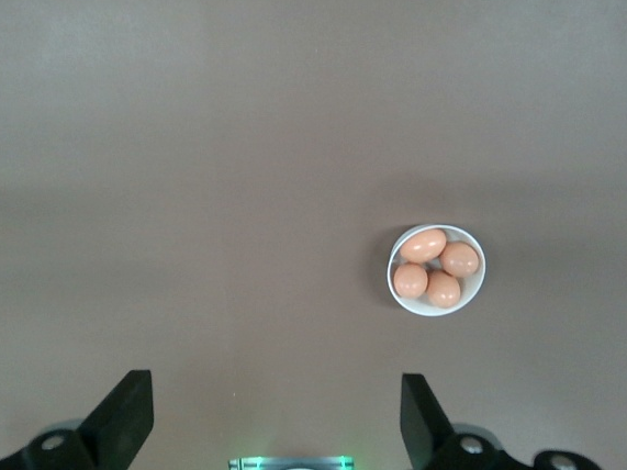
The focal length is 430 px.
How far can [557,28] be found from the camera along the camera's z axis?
0.472 m

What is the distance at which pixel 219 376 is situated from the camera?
2.024 feet

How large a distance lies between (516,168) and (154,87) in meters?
0.447

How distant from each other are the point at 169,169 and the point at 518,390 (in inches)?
22.86

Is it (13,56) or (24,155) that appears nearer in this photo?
(13,56)

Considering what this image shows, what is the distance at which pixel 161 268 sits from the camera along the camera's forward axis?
1.843ft

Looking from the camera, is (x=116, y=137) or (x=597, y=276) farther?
(x=597, y=276)

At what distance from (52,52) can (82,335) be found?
372 mm

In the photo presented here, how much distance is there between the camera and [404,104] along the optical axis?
0.498 metres

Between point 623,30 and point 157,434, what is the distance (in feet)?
2.673

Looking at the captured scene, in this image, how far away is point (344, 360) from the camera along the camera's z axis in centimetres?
61.1

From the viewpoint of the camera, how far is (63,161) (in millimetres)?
515

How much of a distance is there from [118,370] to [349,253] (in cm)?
37.7

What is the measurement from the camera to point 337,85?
490mm

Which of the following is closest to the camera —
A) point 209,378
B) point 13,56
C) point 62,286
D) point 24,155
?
point 13,56

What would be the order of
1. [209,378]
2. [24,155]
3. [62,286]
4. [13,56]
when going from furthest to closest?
[209,378] → [62,286] → [24,155] → [13,56]

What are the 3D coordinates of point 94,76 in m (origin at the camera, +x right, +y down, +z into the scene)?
(-0.254, -0.185, 0.483)

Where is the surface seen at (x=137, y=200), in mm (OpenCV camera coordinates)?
(-222, -44, 532)

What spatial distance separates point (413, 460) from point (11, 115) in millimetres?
576

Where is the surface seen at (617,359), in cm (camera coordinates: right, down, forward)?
(43.6, 17.9, 61.2)

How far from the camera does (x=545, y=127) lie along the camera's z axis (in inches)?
19.98

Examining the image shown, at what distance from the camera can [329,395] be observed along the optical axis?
2.065 ft

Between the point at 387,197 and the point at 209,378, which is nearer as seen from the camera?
the point at 387,197
